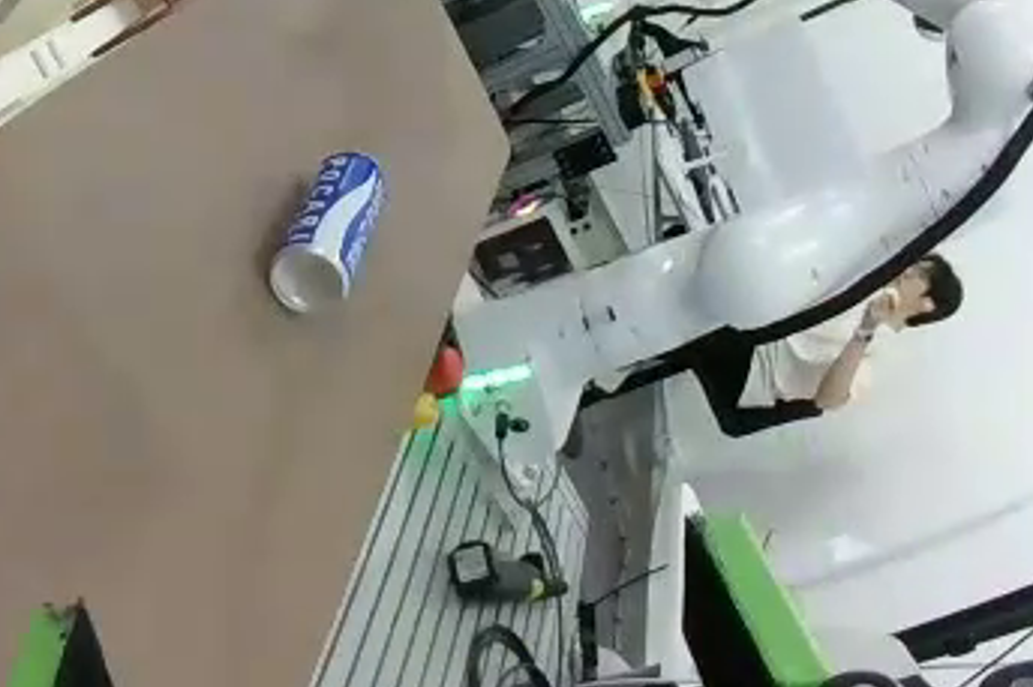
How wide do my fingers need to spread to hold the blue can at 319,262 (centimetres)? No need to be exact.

5

